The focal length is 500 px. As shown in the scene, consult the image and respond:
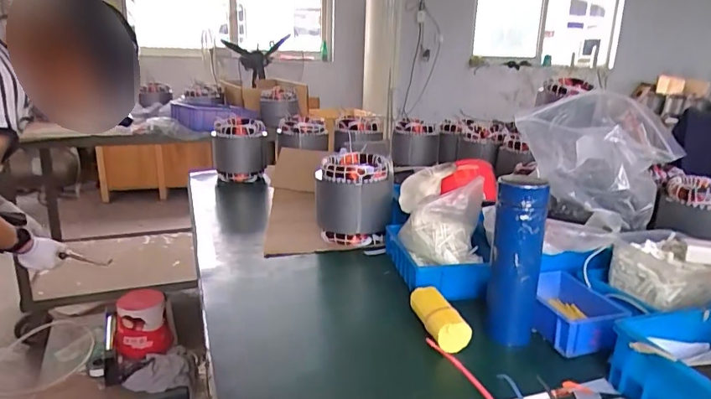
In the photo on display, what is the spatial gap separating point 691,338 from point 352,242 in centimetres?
57.2

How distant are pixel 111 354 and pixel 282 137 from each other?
2.458 ft

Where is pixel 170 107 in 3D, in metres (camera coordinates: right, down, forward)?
(-0.747, -0.371, 2.011)

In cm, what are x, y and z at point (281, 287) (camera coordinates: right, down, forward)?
(-12.4, 14.7, 82.8)

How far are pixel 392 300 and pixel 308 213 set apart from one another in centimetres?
48.6

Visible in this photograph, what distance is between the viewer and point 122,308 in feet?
4.036

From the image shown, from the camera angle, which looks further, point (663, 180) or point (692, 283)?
point (663, 180)

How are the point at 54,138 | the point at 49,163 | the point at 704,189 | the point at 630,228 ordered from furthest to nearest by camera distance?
the point at 49,163
the point at 54,138
the point at 704,189
the point at 630,228

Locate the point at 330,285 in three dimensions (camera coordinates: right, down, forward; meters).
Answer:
(-0.040, 0.140, 0.810)

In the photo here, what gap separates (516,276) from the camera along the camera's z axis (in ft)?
2.108

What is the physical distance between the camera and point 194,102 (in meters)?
1.991

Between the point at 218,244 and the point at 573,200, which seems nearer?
the point at 573,200

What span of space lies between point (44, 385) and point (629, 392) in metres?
1.221

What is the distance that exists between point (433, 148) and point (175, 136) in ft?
3.140

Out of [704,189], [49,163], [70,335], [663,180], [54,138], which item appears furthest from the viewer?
[49,163]

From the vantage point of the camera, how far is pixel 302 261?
93.2 centimetres

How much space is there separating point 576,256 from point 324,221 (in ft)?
1.674

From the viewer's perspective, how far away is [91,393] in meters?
1.141

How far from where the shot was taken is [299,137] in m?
1.556

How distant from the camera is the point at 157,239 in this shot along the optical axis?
102.05 inches

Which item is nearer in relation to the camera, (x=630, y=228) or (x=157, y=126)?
(x=630, y=228)

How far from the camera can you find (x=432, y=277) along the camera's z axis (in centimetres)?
75.2

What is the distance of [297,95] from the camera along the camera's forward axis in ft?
6.637
